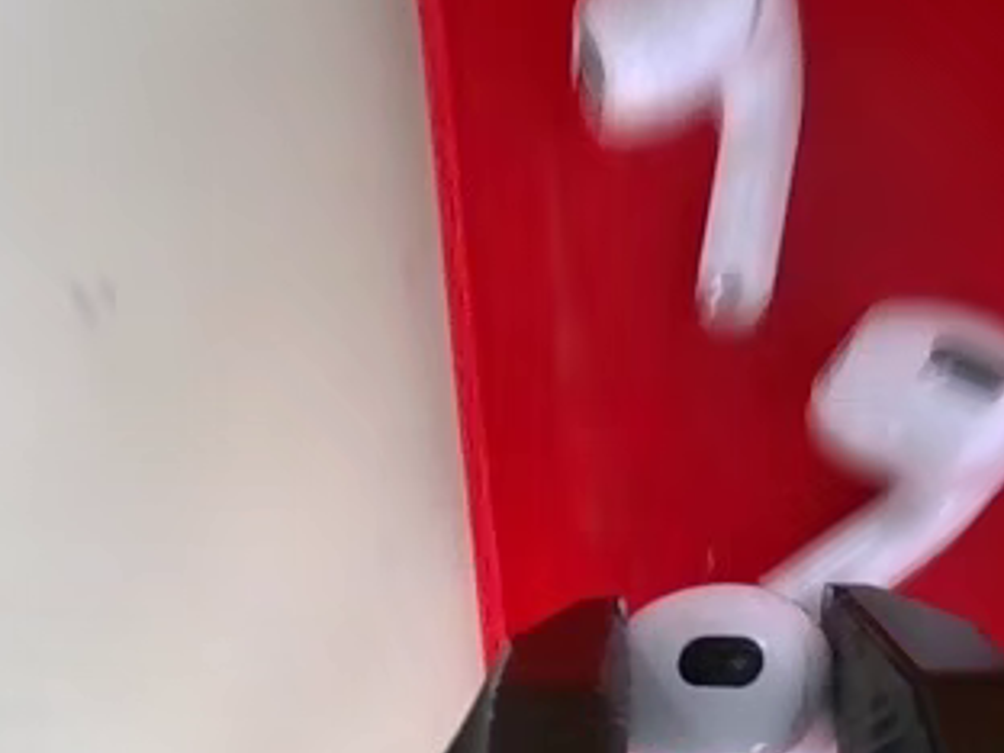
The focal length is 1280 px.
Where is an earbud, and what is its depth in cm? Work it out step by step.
Pixel: (687, 14)
Edge pixels: (587, 109), (799, 109)
Size in the image = 799 - 587 = 212 px
True size ≈ 2.3 cm
Distance = focal length * true size / size in the image = 1280 * 2.3 / 212 = 13.9 cm
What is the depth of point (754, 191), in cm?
13.7
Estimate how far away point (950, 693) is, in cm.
7.7
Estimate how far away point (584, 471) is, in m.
0.143
